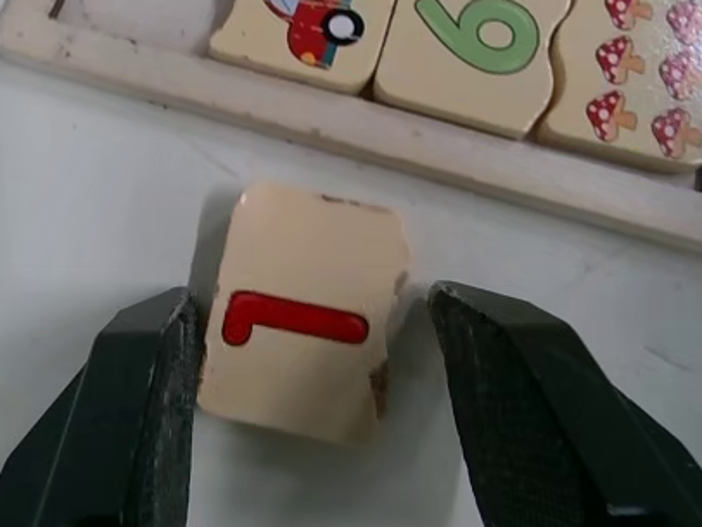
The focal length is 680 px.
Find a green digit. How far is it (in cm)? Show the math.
Location: (457, 33)
Edge pixels: (434, 34), (537, 37)
Span in the image = sqrt((537 - 434)^2 + (37 - 34)^2) = 103 px
Actual span ≈ 1.7 cm
Distance from the camera = focal length * actual span / span in the image = 680 * 1.7 / 103 = 11.2 cm
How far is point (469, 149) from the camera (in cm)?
10.8
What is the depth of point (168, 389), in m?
0.075
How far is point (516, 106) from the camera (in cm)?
10.8
